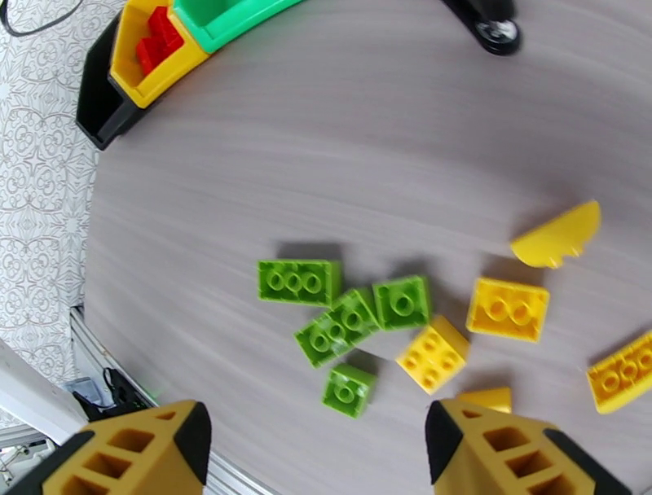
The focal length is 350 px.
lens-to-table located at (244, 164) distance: 0.300 m
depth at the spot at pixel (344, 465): 0.259 m
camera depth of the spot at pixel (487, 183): 0.206 m
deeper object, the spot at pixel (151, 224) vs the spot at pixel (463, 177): the spot at pixel (151, 224)
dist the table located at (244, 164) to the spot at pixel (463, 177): 0.189 m
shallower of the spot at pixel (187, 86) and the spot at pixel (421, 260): the spot at pixel (421, 260)
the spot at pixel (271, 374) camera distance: 0.292 m
